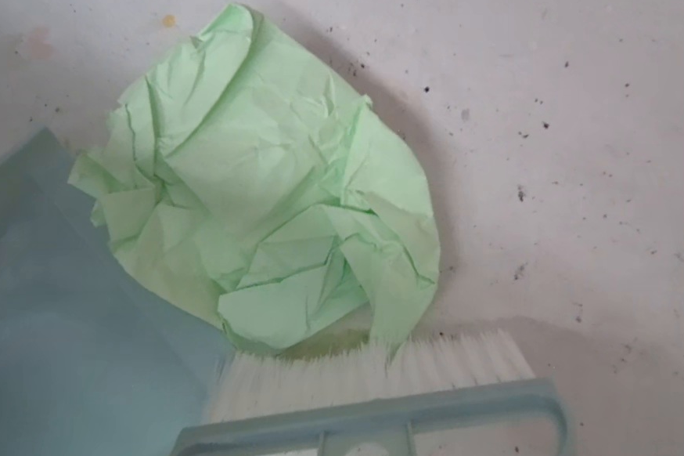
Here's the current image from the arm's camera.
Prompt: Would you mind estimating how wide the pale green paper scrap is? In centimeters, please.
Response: Maybe 9.7 centimeters.

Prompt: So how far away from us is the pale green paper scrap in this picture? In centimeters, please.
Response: Close to 19.2 centimeters.

